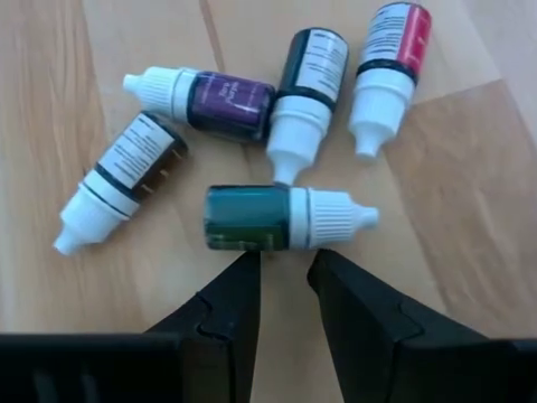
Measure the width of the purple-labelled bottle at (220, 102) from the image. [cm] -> About 1.6 cm.
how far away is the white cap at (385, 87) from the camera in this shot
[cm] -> About 10.2 cm.
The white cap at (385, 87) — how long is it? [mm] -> About 26 mm.
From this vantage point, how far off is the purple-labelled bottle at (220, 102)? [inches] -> About 4.1 in.
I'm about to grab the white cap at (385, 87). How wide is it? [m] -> About 0.015 m.
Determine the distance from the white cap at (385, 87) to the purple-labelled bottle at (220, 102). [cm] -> About 4.7 cm.
